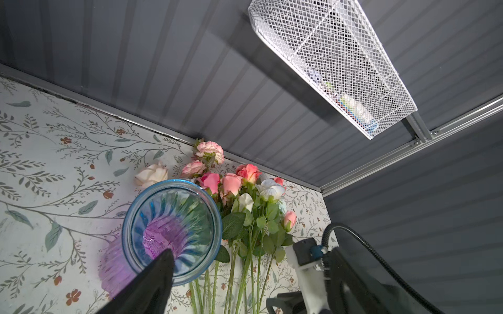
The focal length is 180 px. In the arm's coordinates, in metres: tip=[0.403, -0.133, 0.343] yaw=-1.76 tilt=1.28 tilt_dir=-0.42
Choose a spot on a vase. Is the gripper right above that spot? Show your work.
Vase: at (174, 217)
Where the gripper would land: (129, 308)
Gap right in the picture ≈ -0.010 m, after correcting for the viewing angle (in raw pixels, the point is right of the landing spot)
Gap up in the picture ≈ 0.077 m
Picture right, in the arm's axes = (cos(yaw), sin(yaw)) = (cos(-1.76), sin(-1.76)) = (-0.188, -0.982)
Picture up, in the arm's axes = (-sin(yaw), cos(yaw)) = (0.982, -0.188)
Move = gap right · picture right + gap up · picture up = -0.010 · (-0.188, -0.982) + 0.077 · (0.982, -0.188) = (0.077, -0.005) m
Target = tip + move = (0.403, -0.133) + (0.077, -0.005) = (0.480, -0.138) m
Length of the move = √(0.077² + (-0.005)²) = 0.077 m
Lined up (within 0.02 m)? 0.077 ≥ 0.02, so no
